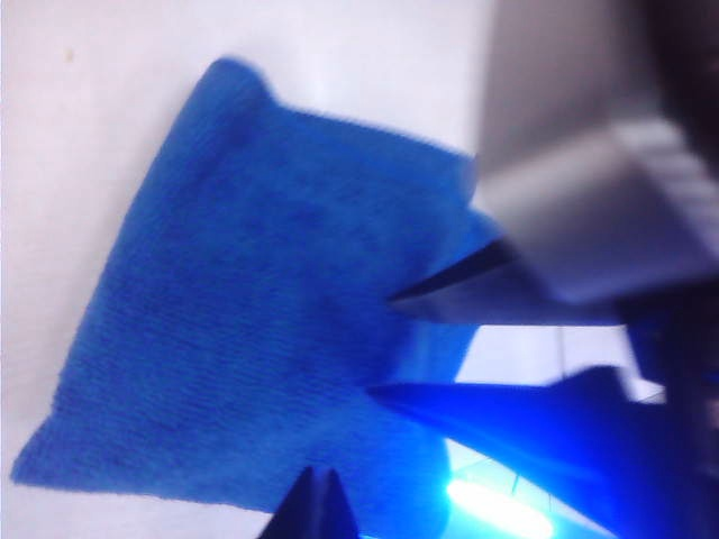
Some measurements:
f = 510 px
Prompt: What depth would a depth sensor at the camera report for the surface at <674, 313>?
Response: 11.4 centimetres

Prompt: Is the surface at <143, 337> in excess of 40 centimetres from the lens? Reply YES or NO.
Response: NO

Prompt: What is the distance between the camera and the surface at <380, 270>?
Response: 20.8 centimetres

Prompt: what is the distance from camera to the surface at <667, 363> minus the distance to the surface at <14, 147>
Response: -6.3 centimetres

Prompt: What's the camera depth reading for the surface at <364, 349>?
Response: 20.3 centimetres

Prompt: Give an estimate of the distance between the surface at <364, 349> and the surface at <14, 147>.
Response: 14.1 centimetres

